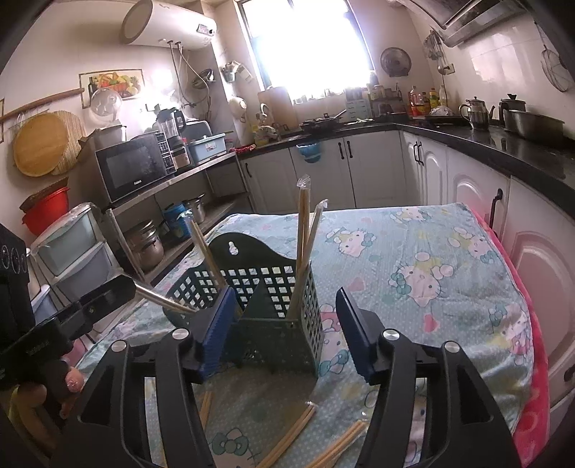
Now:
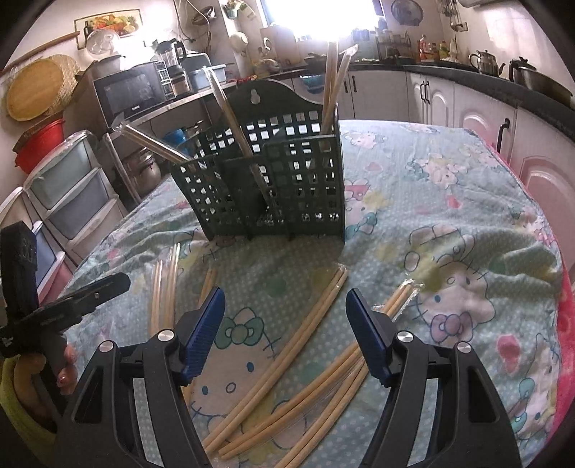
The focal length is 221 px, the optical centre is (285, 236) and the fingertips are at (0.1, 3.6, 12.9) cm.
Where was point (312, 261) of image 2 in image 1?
[287, 397]
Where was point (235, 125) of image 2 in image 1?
[217, 274]
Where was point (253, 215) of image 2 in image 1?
[239, 354]
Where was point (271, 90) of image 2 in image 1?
[248, 244]
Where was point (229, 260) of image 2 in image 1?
[222, 387]
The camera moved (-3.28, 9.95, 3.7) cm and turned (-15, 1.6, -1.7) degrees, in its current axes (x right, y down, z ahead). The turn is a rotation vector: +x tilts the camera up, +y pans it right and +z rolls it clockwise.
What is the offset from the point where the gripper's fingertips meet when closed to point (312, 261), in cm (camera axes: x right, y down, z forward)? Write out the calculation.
Match in image 1: (287, 397)
Lens distortion: too large to triangulate
Depth by eye ≈ 20.7 cm
Right of the camera = (x − centre x) × depth ÷ focal length = (312 − 285) × 20.7 ÷ 221 = 2.5 cm
Down from the camera = (y − centre y) × depth ÷ focal length = (261 − 236) × 20.7 ÷ 221 = 2.3 cm
Offset = (right, down, depth) − fingertips = (2.5, 2.3, 20.7) − (0.1, 3.6, 12.9) = (2.4, -1.3, 7.8) cm
Would the fingertips close on that exact spot? no
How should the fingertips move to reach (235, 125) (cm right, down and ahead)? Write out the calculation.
Match in image 1: (217, 274)
Lens distortion: too large to triangulate
Depth by eye ≈ 21.6 cm
Right of the camera ≈ -5.4 cm
Down from the camera ≈ -12.2 cm
Offset = (right, down, depth) − fingertips = (-5.4, -12.2, 21.6) − (0.1, 3.6, 12.9) = (-5.5, -15.8, 8.7) cm
Would the fingertips close on that exact spot? no
